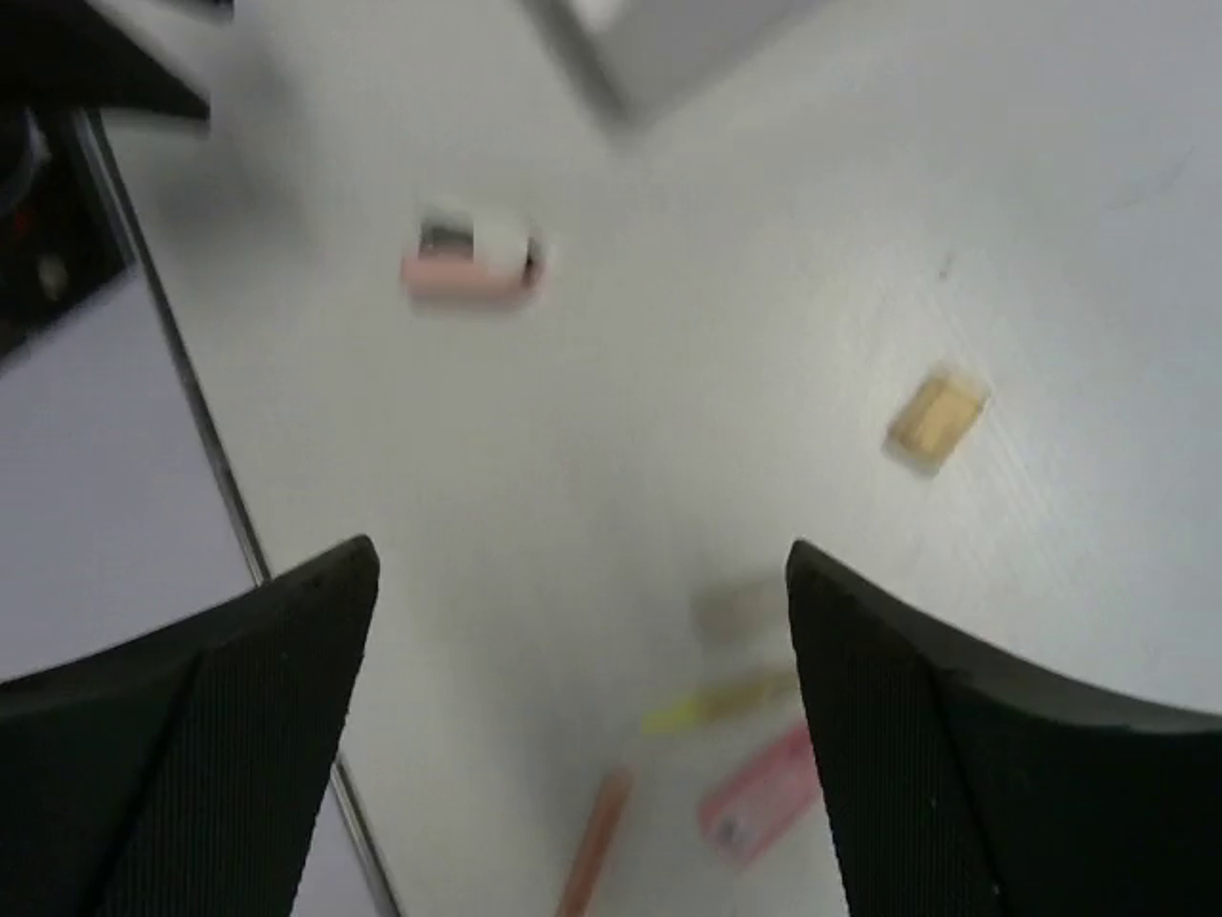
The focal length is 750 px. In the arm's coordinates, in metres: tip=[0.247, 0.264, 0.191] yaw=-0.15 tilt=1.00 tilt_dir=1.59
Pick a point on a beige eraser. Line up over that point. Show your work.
Beige eraser: pixel (944, 409)
Spot straight below the gripper: (705, 545)
Gap right in the image ≈ 0.095 m
Gap up in the image ≈ 0.053 m
Image right, in the arm's axes = (cos(yaw), sin(yaw)) = (cos(-0.15), sin(-0.15)) = (0.989, -0.149)
Image up, in the arm's axes = (-sin(yaw), cos(yaw)) = (0.149, 0.989)
Move = gap right × image right + gap up × image up = 0.095 × (0.989, -0.149) + 0.053 × (0.149, 0.989) = (0.102, 0.038) m
New position = tip + move = (0.247, 0.264) + (0.102, 0.038) = (0.349, 0.302) m
Distance to move = √(0.102² + 0.038²) = 0.109 m
Lined up to begin with (within 0.02 m)? 0.109 ≥ 0.02, so no
